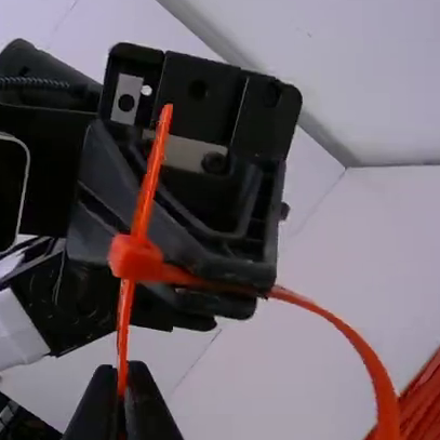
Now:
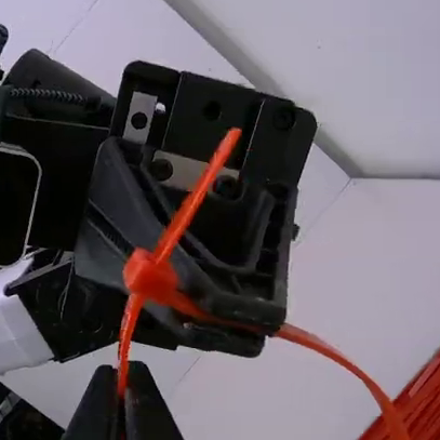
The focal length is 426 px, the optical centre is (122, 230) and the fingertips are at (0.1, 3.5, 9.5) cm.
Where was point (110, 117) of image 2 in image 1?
[97, 101]
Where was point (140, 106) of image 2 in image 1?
[126, 88]
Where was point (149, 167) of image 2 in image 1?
[138, 146]
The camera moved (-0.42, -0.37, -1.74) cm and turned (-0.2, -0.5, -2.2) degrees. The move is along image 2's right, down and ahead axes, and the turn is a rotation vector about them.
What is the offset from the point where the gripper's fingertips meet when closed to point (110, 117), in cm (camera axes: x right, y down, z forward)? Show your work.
Match in image 1: (97, 101)
Lens distortion: small
Without the rotation = (97, 101) rotated by (0.2, 0.5, 2.2) degrees = (106, 99)
Parallax in y = 99 - 117 = -18 px
Pixels from centre = 99 - 230 = -131 px
Depth = (focal length × move down - pixels from centre × move ahead) / parallax = (426 × (-0.37) - (-131) × (-1.74)) / (-18) = (-157.62 - 227.94) / (-18) = -385.56 / (-18) = 21.4 cm
Right of the camera = (x - centre x) × depth / focal length = (110 - 122) × 21.4 / 426 = -0.6 cm
Down from the camera = (y - centre y) × depth / focal length = (117 - 230) × 21.4 / 426 = -5.7 cm
From the fingertips = (right, down, depth) - fingertips = (-0.6, -5.7, 21.4) - (0.1, 3.5, 9.5) = (-0.7, -9.2, 11.9) cm
Between the fingers? no
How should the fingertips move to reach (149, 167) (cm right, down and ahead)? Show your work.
Match in image 1: (138, 146)
Lens distortion: small
Without the rotation = (138, 146) rotated by (0.2, 0.5, 2.2) degrees = (145, 145)
Parallax in y = 145 - 167 = -22 px
Pixels from centre = 145 - 230 = -85 px
Depth = (focal length × move down - pixels from centre × move ahead) / parallax = (426 × (-0.37) - (-85) × (-1.74)) / (-22) = (-157.62 - 147.9) / (-22) = -305.52 / (-22) = 13.9 cm
Right of the camera = (x - centre x) × depth / focal length = (149 - 122) × 13.9 / 426 = 0.9 cm
Down from the camera = (y - centre y) × depth / focal length = (167 - 230) × 13.9 / 426 = -2.1 cm
From the fingertips = (right, down, depth) - fingertips = (0.9, -2.1, 13.9) - (0.1, 3.5, 9.5) = (0.8, -5.6, 4.4) cm
Between the fingers? no
